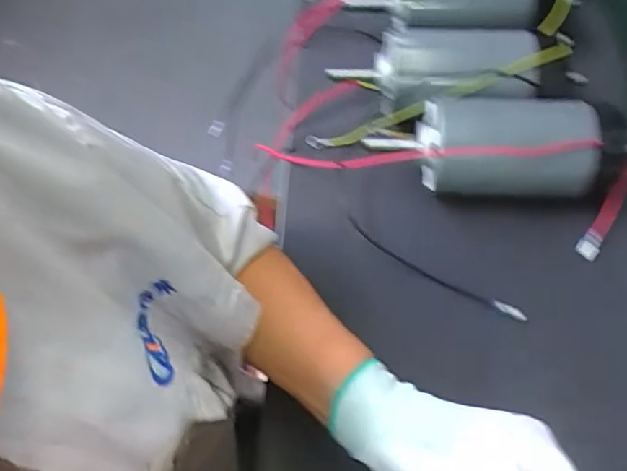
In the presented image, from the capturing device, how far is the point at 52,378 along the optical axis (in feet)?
0.674

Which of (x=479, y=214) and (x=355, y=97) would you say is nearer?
(x=479, y=214)

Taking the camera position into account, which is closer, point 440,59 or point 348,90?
point 440,59

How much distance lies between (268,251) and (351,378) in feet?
0.389

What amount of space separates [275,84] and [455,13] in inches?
9.50

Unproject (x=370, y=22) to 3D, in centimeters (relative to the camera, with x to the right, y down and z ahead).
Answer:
(6.2, -23.1, 57.6)

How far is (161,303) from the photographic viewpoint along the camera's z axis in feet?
0.922

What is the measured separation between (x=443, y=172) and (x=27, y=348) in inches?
13.48

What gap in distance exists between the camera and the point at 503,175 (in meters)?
0.438

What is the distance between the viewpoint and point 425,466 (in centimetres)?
27.5

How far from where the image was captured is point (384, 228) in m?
0.483

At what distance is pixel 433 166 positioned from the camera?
44.8 cm

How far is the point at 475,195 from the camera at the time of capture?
18.22 inches

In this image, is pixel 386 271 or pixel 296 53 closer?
pixel 386 271

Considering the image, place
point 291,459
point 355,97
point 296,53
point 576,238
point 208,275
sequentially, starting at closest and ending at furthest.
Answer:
1. point 208,275
2. point 291,459
3. point 576,238
4. point 355,97
5. point 296,53

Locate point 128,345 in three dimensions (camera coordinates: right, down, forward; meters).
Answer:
(-0.078, 0.046, 0.232)

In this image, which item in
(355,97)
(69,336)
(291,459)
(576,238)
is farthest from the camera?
(355,97)

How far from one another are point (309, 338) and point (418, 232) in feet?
0.621

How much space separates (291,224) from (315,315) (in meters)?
0.157

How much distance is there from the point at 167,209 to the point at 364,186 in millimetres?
243

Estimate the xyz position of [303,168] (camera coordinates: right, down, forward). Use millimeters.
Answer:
(-9, -64, 512)

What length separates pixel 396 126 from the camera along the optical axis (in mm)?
496

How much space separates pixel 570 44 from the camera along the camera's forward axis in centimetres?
45.5
